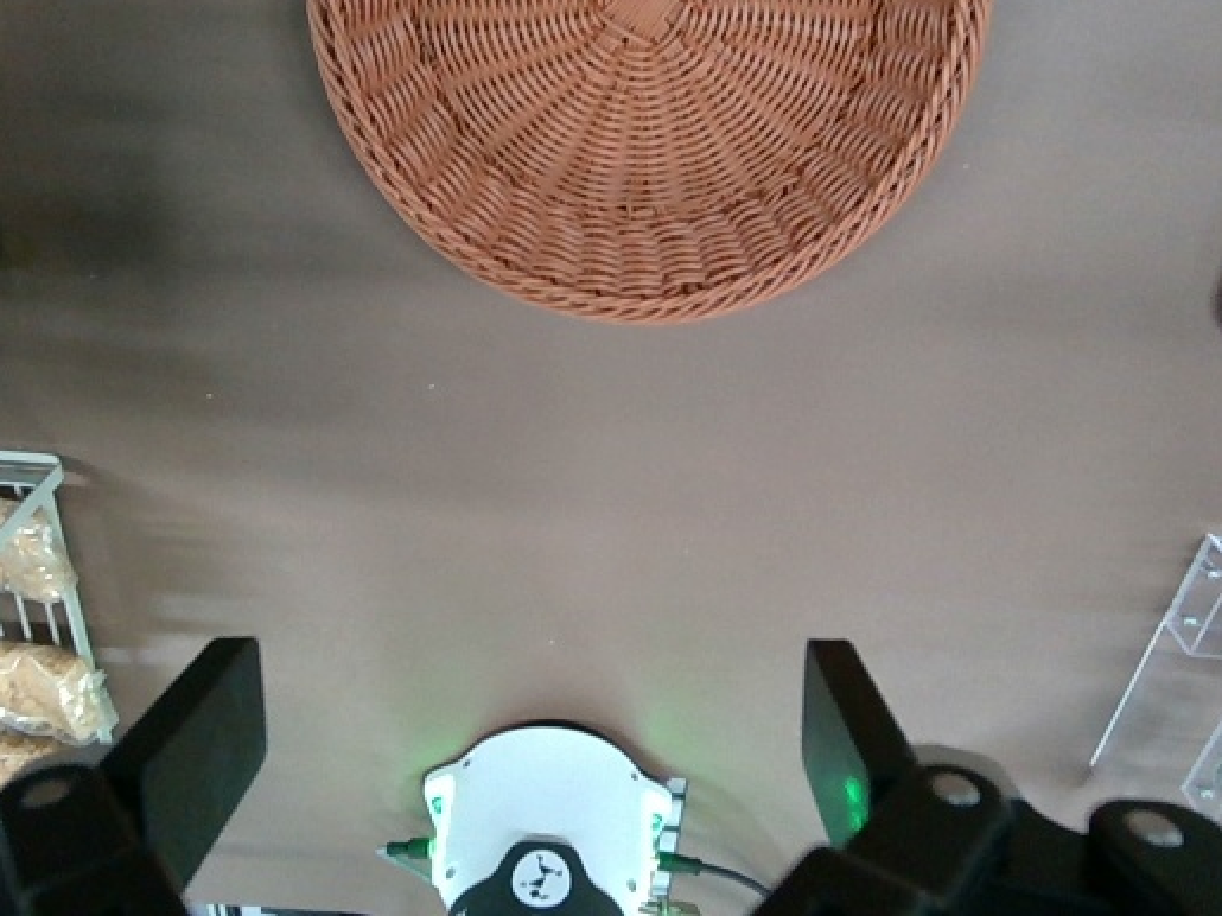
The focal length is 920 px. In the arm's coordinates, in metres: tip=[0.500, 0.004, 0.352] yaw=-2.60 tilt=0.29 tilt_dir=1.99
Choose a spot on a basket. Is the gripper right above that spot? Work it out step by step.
Basket: at (646, 27)
Going straight down, the gripper lands at: (603, 170)
Offset right in the image ~ 0.021 m
Offset up in the image ~ 0.069 m
Image right, in the arm's axes = (cos(yaw), sin(yaw)) = (cos(-2.60), sin(-2.60)) = (-0.857, -0.516)
Image up, in the arm's axes = (-sin(yaw), cos(yaw)) = (0.516, -0.857)
Move = offset right * image right + offset up * image up = 0.021 * (-0.857, -0.516) + 0.069 * (0.516, -0.857) = (0.018, -0.070) m
Target = tip + move = (0.500, 0.004) + (0.018, -0.070) = (0.518, -0.066) m
Distance to move = sqrt(0.018**2 + (-0.070)**2) = 0.072 m
Lined up (within 0.02 m)? 0.072 >= 0.02, so no
